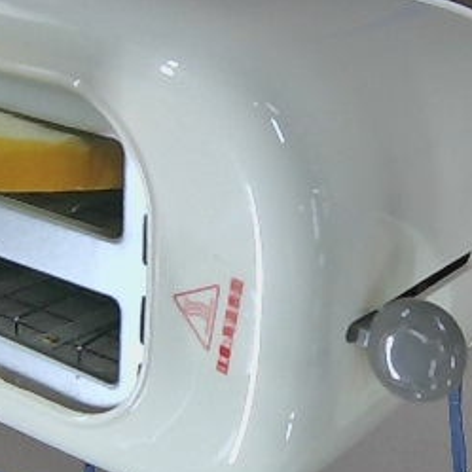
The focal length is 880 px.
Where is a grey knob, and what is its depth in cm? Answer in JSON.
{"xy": [417, 340], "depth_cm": 19.5}
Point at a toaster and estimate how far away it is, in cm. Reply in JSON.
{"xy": [328, 137], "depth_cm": 20.1}
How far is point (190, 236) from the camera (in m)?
0.20
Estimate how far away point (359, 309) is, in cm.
20.7
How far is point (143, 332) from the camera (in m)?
0.23
